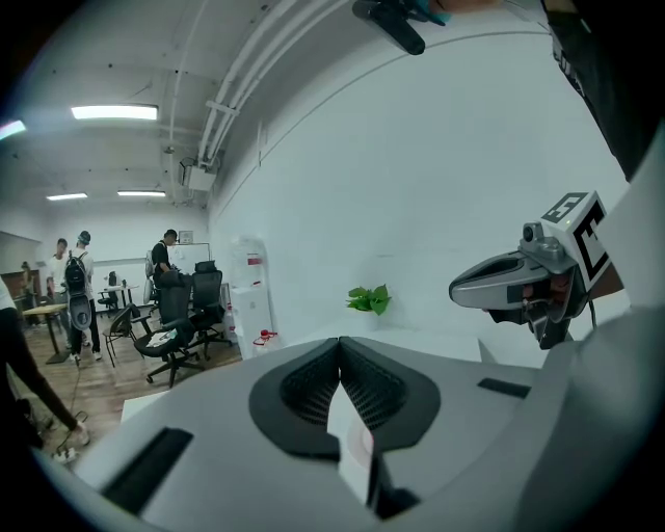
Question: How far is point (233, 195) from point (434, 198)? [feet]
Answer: 8.6 ft.

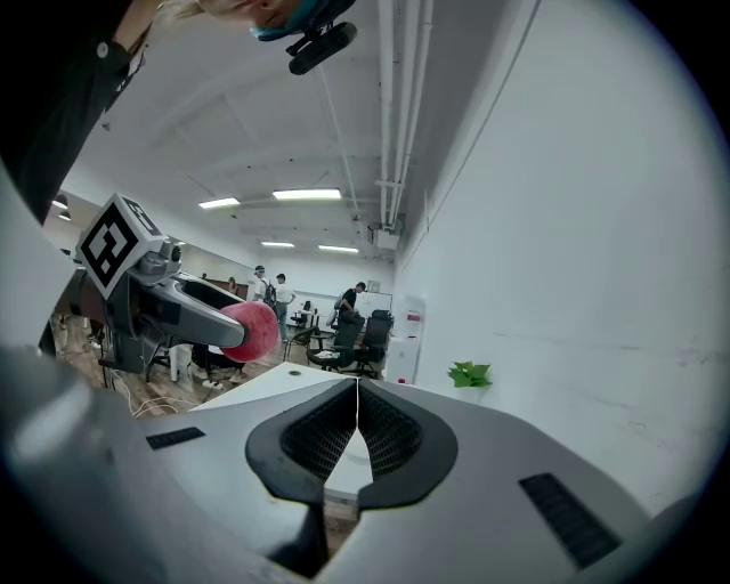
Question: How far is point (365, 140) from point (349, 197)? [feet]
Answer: 4.8 ft.

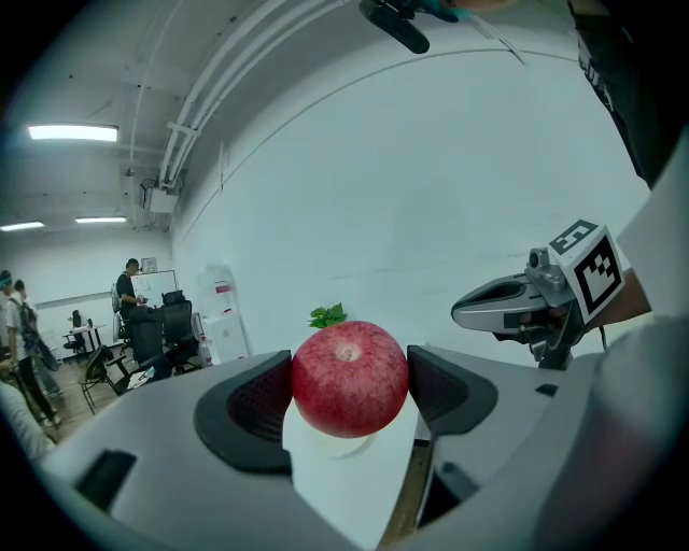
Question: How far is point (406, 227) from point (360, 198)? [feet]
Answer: 0.8 ft.

